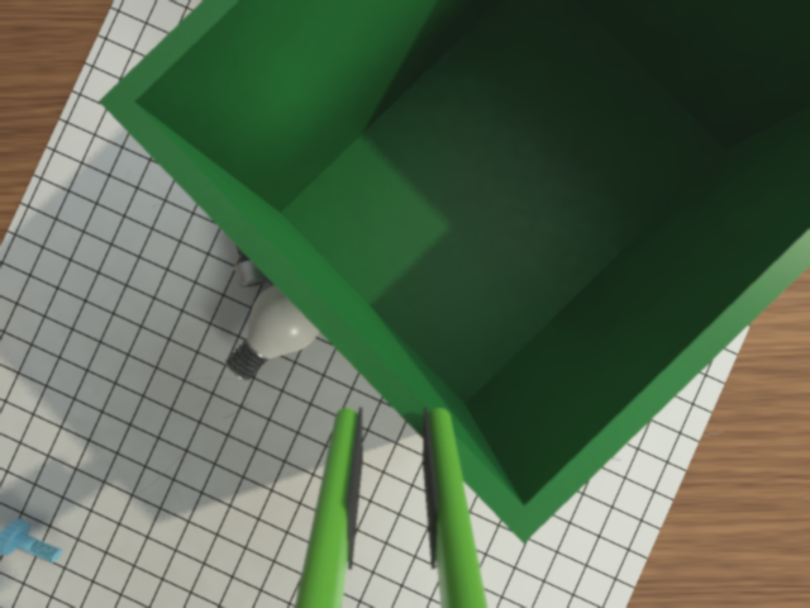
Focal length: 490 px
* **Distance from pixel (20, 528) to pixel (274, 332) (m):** 0.152
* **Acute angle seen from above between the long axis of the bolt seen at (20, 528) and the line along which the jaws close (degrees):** 22
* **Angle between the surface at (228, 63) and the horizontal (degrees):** 90
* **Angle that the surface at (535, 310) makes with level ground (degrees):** 0
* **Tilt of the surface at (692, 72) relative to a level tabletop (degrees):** 90
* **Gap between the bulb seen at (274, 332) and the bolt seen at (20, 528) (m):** 0.116
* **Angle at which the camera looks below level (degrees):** 89
